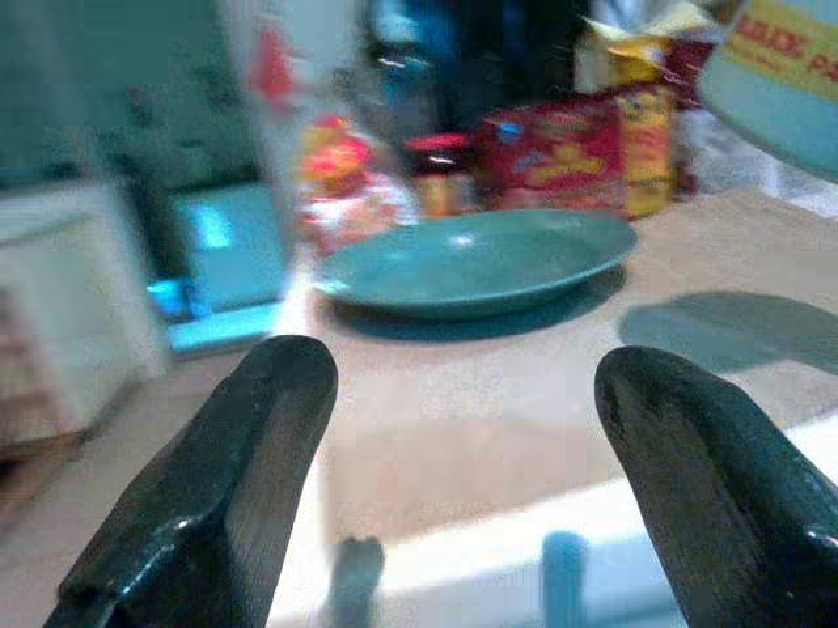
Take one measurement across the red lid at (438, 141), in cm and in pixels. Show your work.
Real size ≈ 6.1 cm
Edge pixels: (406, 144), (467, 140)
Size in the image = √((467 − 406)² + (144 − 140)²) = 61 px
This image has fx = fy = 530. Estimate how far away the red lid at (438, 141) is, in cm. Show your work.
Distance = focal length × real size / size in the image = 530 × 6.1 / 61 = 53.0 cm
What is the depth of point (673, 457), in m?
0.077
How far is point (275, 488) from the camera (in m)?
0.074
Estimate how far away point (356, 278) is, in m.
0.401
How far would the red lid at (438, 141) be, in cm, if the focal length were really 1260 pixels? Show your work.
Distance = focal length × real size / size in the image = 1260 × 6.1 / 61 = 126.0 cm
